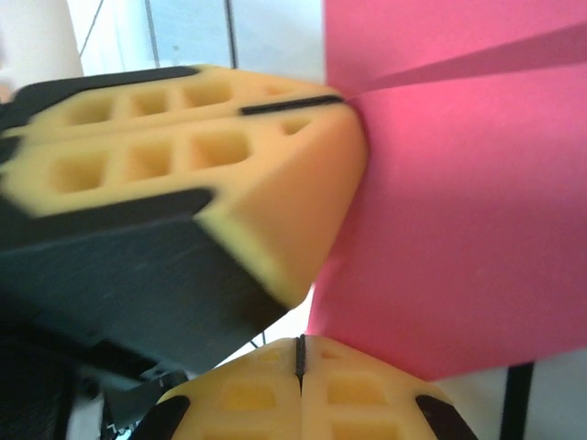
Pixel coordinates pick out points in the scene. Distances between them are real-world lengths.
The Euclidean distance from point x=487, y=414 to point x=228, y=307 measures 53 millimetres.
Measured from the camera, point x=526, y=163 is 52 millimetres away.
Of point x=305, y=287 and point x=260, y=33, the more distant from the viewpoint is point x=260, y=33.
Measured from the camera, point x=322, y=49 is 85 millimetres away.
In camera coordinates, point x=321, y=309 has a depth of 102 millimetres.
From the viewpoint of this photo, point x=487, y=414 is 68 millimetres away.
